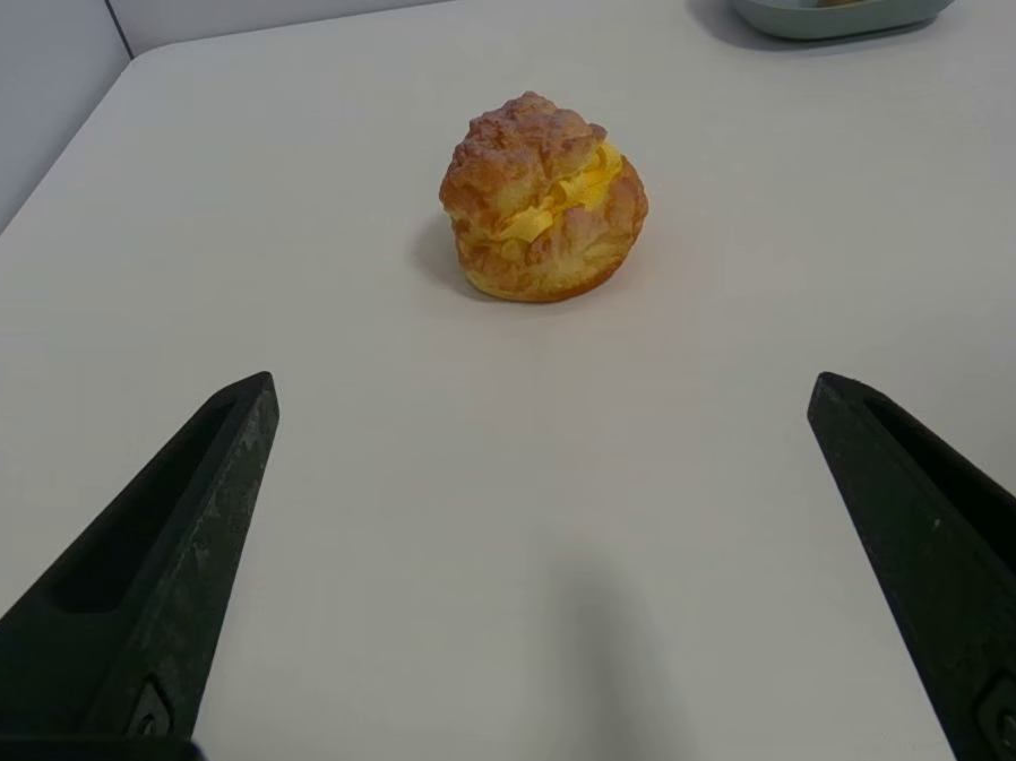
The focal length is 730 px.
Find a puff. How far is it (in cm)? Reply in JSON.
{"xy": [545, 205], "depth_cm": 25.7}
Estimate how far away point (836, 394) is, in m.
0.114
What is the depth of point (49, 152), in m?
0.429
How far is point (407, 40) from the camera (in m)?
0.498
